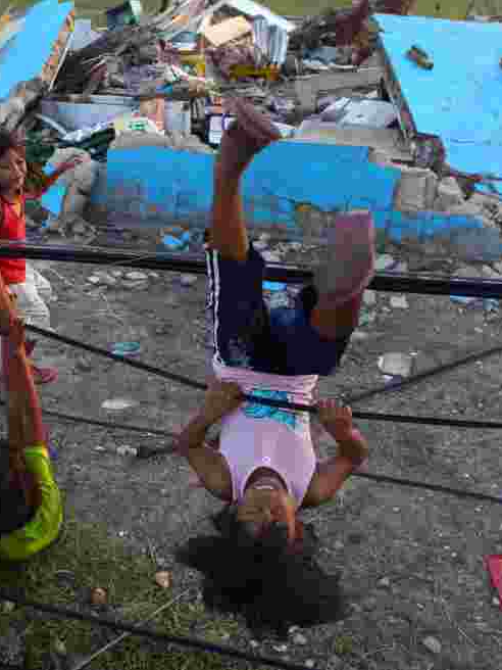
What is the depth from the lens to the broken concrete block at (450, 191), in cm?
682.4
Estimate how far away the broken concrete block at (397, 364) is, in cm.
553.1
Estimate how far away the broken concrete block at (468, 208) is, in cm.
678.5
